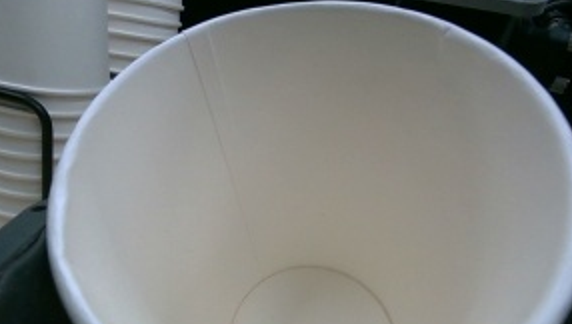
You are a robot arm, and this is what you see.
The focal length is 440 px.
How far away does the point at (x=309, y=83) sit from the point where this was shot? Don't use digits.
Ten centimetres
depth of the point at (x=159, y=25)
Don't use digits.
Thirty-two centimetres
Please report the distance between the lens and the point at (x=539, y=251). Don't use digits.
Seven centimetres
Answer this for the image: the point at (x=255, y=209) closer to the camera than the point at (x=513, y=205)?
No
